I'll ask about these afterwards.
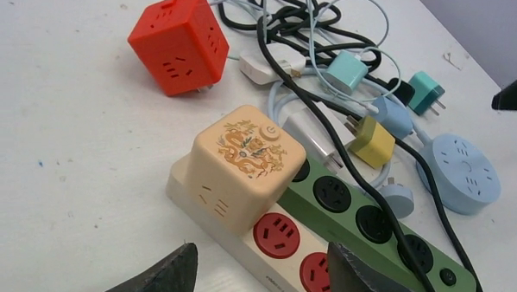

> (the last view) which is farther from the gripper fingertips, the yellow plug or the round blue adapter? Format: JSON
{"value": "round blue adapter"}
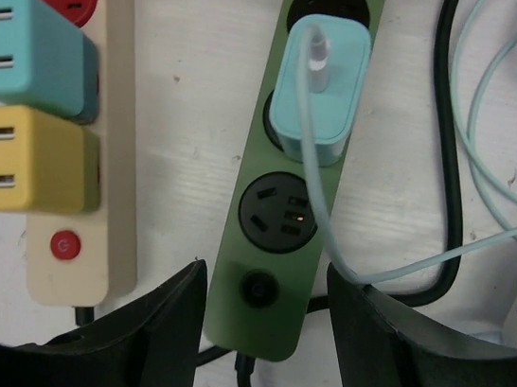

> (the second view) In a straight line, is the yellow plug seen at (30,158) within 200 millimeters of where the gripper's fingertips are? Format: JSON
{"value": true}
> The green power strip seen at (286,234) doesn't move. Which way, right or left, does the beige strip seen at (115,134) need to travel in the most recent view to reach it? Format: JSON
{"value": "right"}
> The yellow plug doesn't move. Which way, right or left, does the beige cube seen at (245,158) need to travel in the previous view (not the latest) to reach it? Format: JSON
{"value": "right"}
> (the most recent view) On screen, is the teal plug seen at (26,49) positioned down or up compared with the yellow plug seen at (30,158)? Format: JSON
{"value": "up"}
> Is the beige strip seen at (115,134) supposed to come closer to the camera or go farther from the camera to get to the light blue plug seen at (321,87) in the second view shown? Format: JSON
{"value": "closer"}
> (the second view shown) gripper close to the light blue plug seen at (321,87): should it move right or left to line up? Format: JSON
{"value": "right"}
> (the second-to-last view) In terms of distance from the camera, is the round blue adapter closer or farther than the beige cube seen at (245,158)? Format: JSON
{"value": "farther"}
